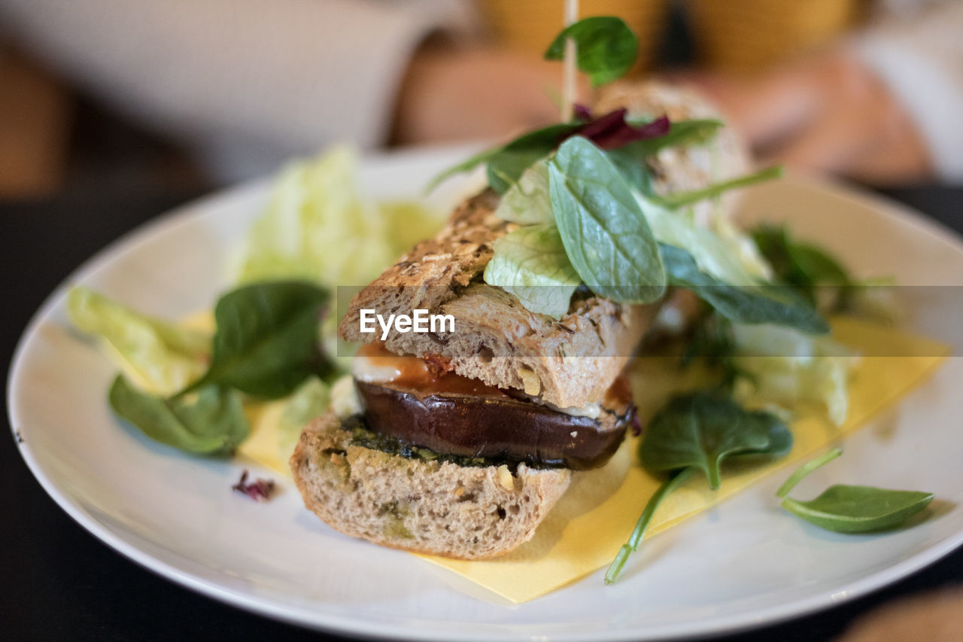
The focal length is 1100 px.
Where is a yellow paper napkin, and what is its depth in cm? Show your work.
Position in the image: (630, 488)
Endpoints: (427, 560), (948, 353)
Size in the image = √((948 − 427)² + (560 − 353)²) = 561 px
True size ≈ 15.2 cm
Depth = focal length × true size ÷ size in the image = 1100 × 15.2 ÷ 561 = 29.8 cm
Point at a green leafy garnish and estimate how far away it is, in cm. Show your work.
Position in the image: (699, 449)
Endpoints: (605, 576), (757, 411)
Size in the image = √((757 − 605)² + (576 − 411)²) = 224 px
True size ≈ 6.3 cm
Depth = focal length × true size ÷ size in the image = 1100 × 6.3 ÷ 224 = 30.9 cm
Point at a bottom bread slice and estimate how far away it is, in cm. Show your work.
Position in the image: (420, 497)
Endpoints: (291, 470), (543, 518)
Size in the image = √((543 − 291)² + (518 − 470)²) = 257 px
True size ≈ 6.6 cm
Depth = focal length × true size ÷ size in the image = 1100 × 6.6 ÷ 257 = 28.2 cm
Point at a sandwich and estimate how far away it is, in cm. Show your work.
Position in the image: (475, 394)
Endpoints: (351, 532), (706, 108)
Size in the image = √((706 − 351)² + (532 − 108)²) = 553 px
True size ≈ 14.3 cm
Depth = focal length × true size ÷ size in the image = 1100 × 14.3 ÷ 553 = 28.4 cm
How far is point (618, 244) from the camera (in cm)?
28.0
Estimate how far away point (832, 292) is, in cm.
39.8
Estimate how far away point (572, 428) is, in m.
0.283
